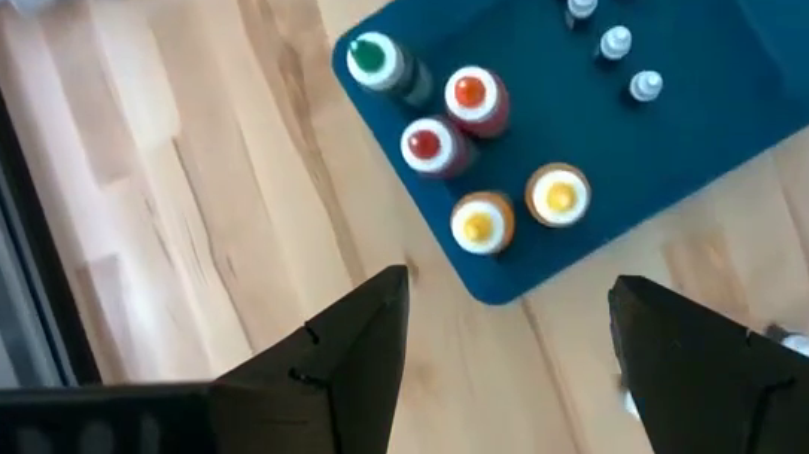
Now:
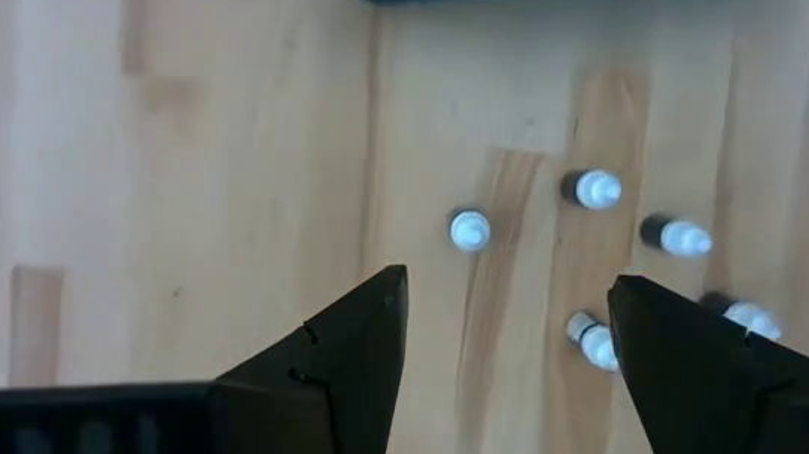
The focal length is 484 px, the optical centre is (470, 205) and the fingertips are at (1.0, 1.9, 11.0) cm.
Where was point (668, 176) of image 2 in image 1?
[767, 291]
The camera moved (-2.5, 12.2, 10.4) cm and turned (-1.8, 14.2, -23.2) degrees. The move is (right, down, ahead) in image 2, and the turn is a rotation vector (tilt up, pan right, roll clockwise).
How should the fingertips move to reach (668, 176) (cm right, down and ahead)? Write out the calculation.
Match in image 1: (767, 291)
Lens distortion: small
With the camera's turn undone = (767, 291) rotated by (1.8, -14.2, 23.2) degrees = (576, 344)
Shift in y = 344 − 176 = 168 px
Pixels from centre = 344 − 205 = 139 px
Depth = (focal length × move down − pixels from centre × move ahead) / shift = (484 × 12.2 − 139 × 10.4) / 168 = (5904.8 − 1445.6) / 168 = 4459.2 / 168 = 26.5 cm
Right of the camera = (x − centre x) × depth / focal length = (668 − 470) × 26.5 / 484 = 10.8 cm
Down from the camera = (y − centre y) × depth / focal length = (176 − 205) × 26.5 / 484 = -1.6 cm
From the fingertips = (right, down, depth) − fingertips = (10.8, -1.6, 26.5) − (1.0, 1.9, 11.0) = (9.8, -3.5, 15.5) cm
If I closed now, would that point be between the fingertips? no
